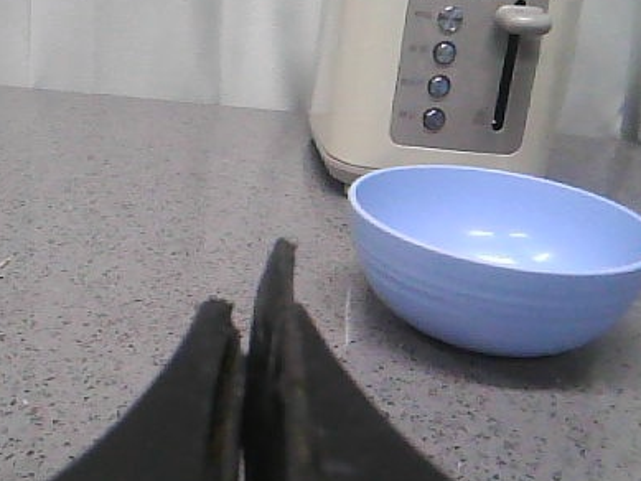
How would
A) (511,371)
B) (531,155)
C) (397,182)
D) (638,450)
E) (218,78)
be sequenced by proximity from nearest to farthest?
(638,450), (511,371), (397,182), (531,155), (218,78)

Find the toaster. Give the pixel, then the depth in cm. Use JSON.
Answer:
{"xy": [453, 40], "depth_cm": 48.5}

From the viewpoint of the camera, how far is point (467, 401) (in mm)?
326

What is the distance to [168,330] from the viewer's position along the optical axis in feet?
1.144

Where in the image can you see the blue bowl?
(506,254)

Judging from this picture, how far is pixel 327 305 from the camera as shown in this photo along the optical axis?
389 mm

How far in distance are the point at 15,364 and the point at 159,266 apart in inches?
4.35

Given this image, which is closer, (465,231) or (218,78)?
(465,231)

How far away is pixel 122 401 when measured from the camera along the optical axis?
0.302 metres

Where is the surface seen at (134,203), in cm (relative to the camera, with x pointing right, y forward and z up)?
(-11.5, 49.1, 2.3)

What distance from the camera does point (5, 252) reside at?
0.402 m

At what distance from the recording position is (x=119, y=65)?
2.434ft

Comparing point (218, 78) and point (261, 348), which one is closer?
point (261, 348)

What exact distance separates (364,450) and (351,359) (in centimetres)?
26.5

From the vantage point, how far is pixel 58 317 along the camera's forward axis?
1.140 feet

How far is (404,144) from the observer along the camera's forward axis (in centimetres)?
51.0

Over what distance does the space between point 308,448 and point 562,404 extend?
273mm

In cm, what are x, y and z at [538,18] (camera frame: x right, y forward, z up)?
(12.2, 45.6, 12.4)

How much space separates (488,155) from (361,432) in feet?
1.467
